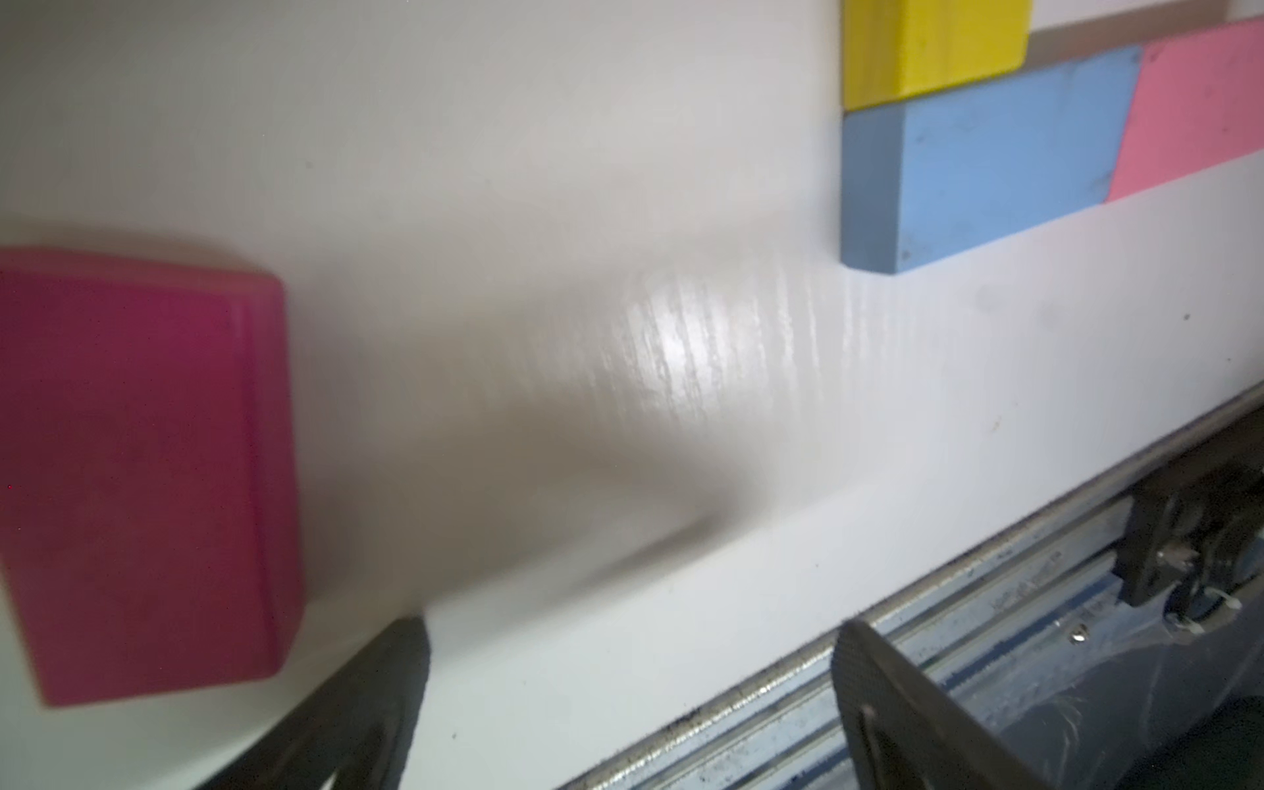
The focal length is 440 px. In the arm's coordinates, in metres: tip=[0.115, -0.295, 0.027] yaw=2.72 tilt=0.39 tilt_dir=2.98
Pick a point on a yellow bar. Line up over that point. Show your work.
Yellow bar: pixel (915, 45)
Where the gripper would land: (608, 590)
Error right in the image ≈ 0.049 m
Error up in the image ≈ 0.105 m
Image right, in the arm's axes = (cos(yaw), sin(yaw)) = (cos(2.72), sin(2.72)) = (-0.912, 0.409)
Image up, in the arm's axes = (-sin(yaw), cos(yaw)) = (-0.409, -0.912)
Move = error right · image right + error up · image up = 0.049 · (-0.912, 0.409) + 0.105 · (-0.409, -0.912) = (-0.088, -0.076) m
Goal = tip + move = (0.115, -0.295) + (-0.088, -0.076) = (0.027, -0.371) m
Distance to move = √((-0.088)² + (-0.076)²) = 0.116 m
Lined up to begin with (within 0.02 m)? 0.116 ≥ 0.02, so no
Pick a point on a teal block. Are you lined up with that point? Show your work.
Teal block: pixel (972, 162)
Where the gripper would land: (608, 590)
Error right in the image ≈ 0.067 m
Error up in the image ≈ 0.089 m
Image right, in the arm's axes = (cos(yaw), sin(yaw)) = (cos(2.72), sin(2.72)) = (-0.912, 0.409)
Image up, in the arm's axes = (-sin(yaw), cos(yaw)) = (-0.409, -0.912)
Move = error right · image right + error up · image up = 0.067 · (-0.912, 0.409) + 0.089 · (-0.409, -0.912) = (-0.098, -0.054) m
Goal = tip + move = (0.115, -0.295) + (-0.098, -0.054) = (0.017, -0.349) m
Distance to move = √((-0.098)² + (-0.054)²) = 0.112 m
Lined up (within 0.02 m)? 0.112 ≥ 0.02, so no
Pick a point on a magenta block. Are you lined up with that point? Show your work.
Magenta block: pixel (147, 448)
Where the gripper would land: (608, 590)
Error right in the image ≈ -0.065 m
Error up in the image ≈ 0.056 m
Image right, in the arm's axes = (cos(yaw), sin(yaw)) = (cos(2.72), sin(2.72)) = (-0.912, 0.409)
Image up, in the arm's axes = (-sin(yaw), cos(yaw)) = (-0.409, -0.912)
Move = error right · image right + error up · image up = -0.065 · (-0.912, 0.409) + 0.056 · (-0.409, -0.912) = (0.036, -0.078) m
Goal = tip + move = (0.115, -0.295) + (0.036, -0.078) = (0.151, -0.373) m
Distance to move = √(0.036² + (-0.078)²) = 0.086 m
Lined up (within 0.02 m)? 0.086 ≥ 0.02, so no
